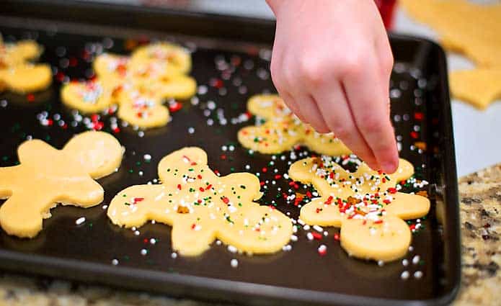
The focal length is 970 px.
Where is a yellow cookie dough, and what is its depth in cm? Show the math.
Position in the image: (202, 207)
Endpoints: (120, 191), (290, 227)
Size in the image = sqrt((290 - 120)**2 + (227 - 191)**2) = 174 px
True size ~ 8.8 cm
Depth = focal length * true size / size in the image = 970 * 8.8 / 174 = 49.1 cm
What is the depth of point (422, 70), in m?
0.620
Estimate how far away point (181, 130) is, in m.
0.563
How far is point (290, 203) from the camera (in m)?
0.504
